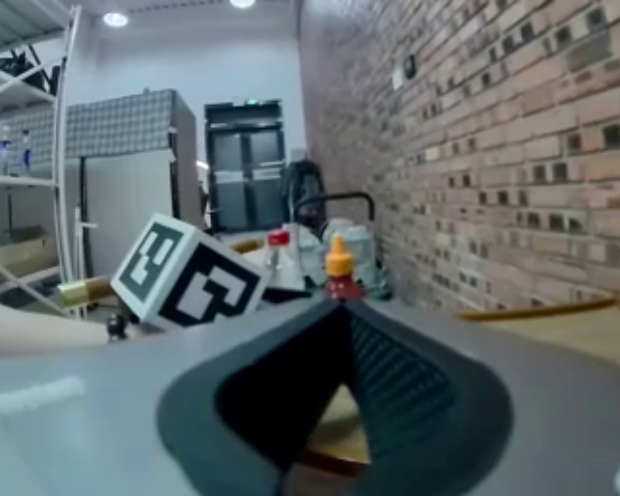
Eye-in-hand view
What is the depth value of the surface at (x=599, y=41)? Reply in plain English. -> Approximately 0.30 m.
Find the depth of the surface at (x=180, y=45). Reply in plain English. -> Depth: 4.61 m.
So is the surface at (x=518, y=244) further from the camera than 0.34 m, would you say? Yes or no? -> yes
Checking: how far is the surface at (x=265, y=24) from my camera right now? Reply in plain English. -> 4.63 m from the camera.
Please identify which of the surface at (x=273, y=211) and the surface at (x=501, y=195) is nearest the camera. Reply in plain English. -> the surface at (x=501, y=195)
